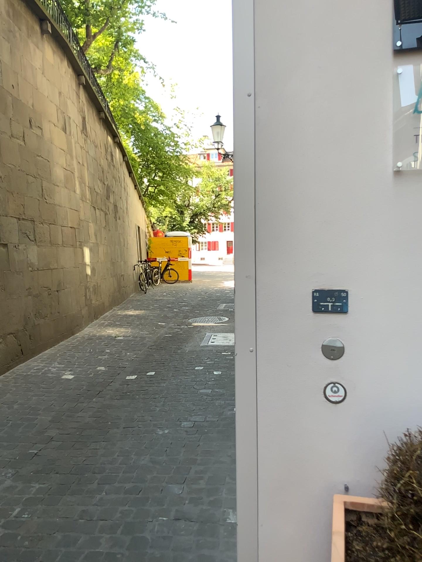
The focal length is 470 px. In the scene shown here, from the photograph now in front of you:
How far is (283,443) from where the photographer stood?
1544mm

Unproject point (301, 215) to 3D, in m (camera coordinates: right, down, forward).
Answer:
(0.29, -0.21, 1.49)

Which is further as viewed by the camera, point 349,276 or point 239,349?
point 239,349

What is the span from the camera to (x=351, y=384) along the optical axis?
58.2 inches

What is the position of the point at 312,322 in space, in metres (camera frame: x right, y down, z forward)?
(0.32, 0.14, 1.50)

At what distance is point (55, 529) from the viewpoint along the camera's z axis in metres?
2.20

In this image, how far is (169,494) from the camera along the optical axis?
2418 mm

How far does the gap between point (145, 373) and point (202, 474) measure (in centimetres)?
219

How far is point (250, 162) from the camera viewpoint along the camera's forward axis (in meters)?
1.52

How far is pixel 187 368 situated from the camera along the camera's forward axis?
190 inches

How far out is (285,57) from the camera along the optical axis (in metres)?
1.48

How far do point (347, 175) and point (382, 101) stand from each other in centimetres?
24

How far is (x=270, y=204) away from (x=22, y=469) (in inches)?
90.0

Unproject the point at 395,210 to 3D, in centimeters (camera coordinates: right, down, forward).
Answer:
(56, -21, 141)

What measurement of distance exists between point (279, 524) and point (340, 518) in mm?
364

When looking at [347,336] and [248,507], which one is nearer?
[347,336]

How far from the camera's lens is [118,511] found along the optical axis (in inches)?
90.4

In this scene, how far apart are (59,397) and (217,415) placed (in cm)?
147

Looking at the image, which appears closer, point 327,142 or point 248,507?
point 327,142

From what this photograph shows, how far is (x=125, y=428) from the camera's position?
3314mm

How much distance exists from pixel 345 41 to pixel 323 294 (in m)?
0.78
